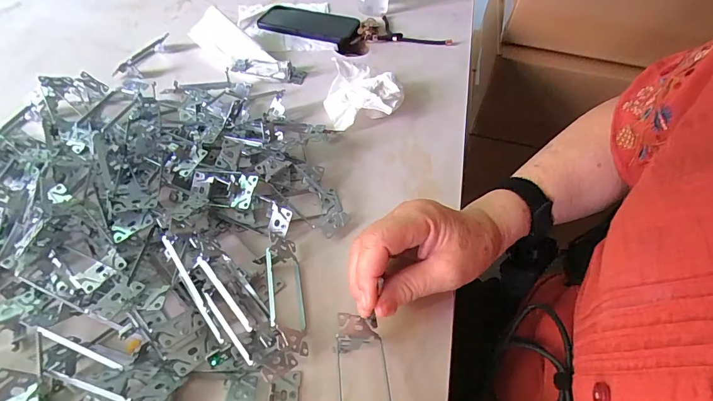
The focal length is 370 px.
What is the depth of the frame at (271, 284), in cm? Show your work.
Edge pixels: (271, 246), (300, 355)
Actual size ≈ 9.3 cm
Size in the image = sqrt((300 - 271)^2 + (355 - 246)^2) = 113 px
Depth = focal length * actual size / size in the image = 370 * 9.3 / 113 = 30.5 cm
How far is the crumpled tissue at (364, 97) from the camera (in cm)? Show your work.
Edge pixels: (323, 100), (403, 99)
Actual size ≈ 10.6 cm
Size in the image = sqrt((403 - 323)^2 + (100 - 99)^2) = 80 px
Depth = focal length * actual size / size in the image = 370 * 10.6 / 80 = 49.0 cm
